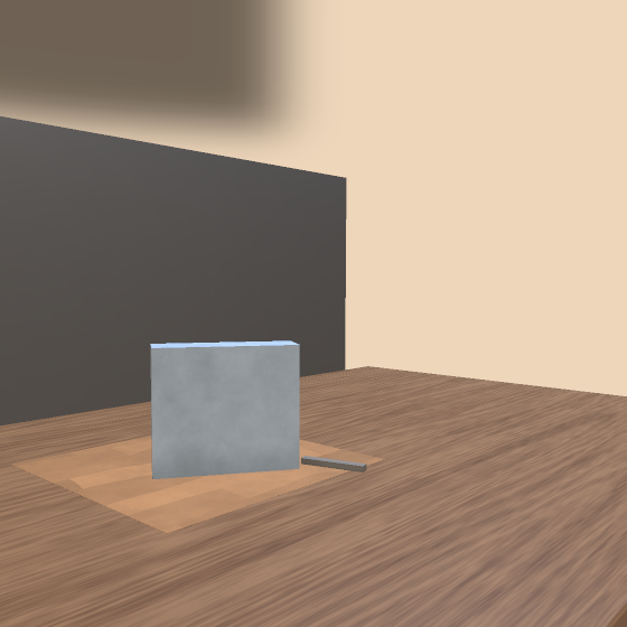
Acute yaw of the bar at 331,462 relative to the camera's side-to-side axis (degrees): 25 degrees
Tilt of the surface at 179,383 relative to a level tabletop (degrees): 90 degrees
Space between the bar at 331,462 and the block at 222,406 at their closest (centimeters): 0.7 cm
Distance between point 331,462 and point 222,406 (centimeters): 15.0 cm
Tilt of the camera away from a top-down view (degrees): 87 degrees
